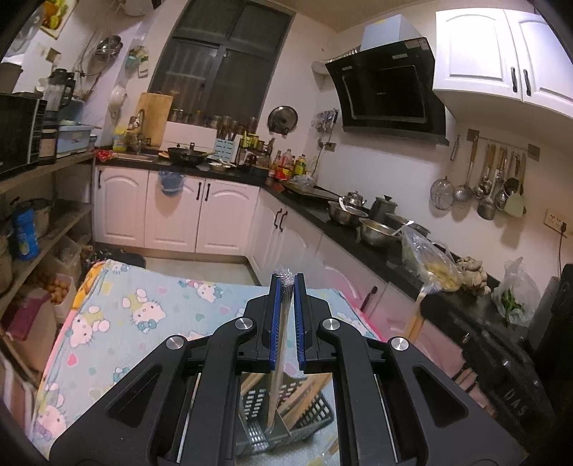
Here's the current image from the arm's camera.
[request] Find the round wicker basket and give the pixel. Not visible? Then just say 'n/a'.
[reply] n/a
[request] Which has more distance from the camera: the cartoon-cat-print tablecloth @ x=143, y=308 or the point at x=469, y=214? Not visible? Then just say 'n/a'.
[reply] point at x=469, y=214
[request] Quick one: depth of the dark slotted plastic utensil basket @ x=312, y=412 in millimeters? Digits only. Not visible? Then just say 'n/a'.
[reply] 226
